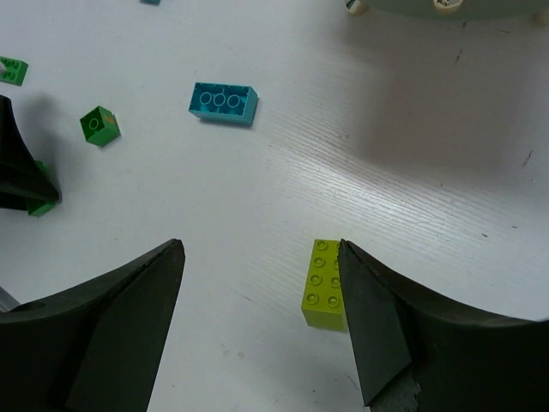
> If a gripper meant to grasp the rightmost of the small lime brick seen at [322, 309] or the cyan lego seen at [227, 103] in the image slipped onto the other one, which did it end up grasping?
The cyan lego.
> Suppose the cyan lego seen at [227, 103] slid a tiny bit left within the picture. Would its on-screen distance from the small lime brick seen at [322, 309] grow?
Yes.
